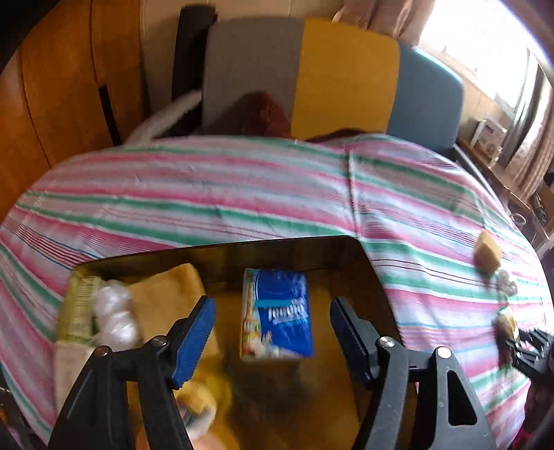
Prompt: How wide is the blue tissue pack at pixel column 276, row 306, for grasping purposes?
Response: 4.9 centimeters.

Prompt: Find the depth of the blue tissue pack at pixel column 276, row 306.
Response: 15.0 centimeters.

